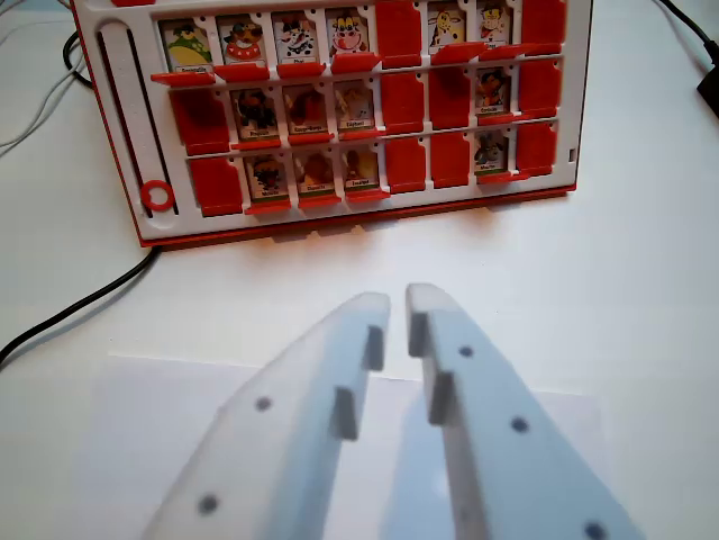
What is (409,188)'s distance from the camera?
0.885 ft

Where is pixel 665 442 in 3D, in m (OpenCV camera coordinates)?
(0.170, 0.104, 0.217)

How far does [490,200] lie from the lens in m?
0.285

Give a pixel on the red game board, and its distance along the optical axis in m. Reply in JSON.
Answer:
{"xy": [337, 113], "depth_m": 0.253}

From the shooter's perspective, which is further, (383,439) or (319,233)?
(319,233)

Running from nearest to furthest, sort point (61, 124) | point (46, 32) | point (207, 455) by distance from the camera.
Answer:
point (207, 455) < point (61, 124) < point (46, 32)

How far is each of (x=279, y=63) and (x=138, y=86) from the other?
0.082 metres

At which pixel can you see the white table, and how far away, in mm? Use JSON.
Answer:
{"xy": [629, 281], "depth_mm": 264}

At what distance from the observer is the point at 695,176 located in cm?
30.6

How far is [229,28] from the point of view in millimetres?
228

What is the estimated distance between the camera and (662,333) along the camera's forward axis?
0.811 ft

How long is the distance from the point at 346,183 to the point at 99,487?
222mm

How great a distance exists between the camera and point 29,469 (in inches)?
7.95

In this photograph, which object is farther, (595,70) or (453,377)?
(595,70)

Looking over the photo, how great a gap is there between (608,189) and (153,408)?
343mm

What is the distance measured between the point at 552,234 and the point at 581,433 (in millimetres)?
131

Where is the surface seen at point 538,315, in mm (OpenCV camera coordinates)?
(113, 37, 252)

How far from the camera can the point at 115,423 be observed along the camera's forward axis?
21.4 centimetres

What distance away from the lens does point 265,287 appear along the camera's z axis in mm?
255
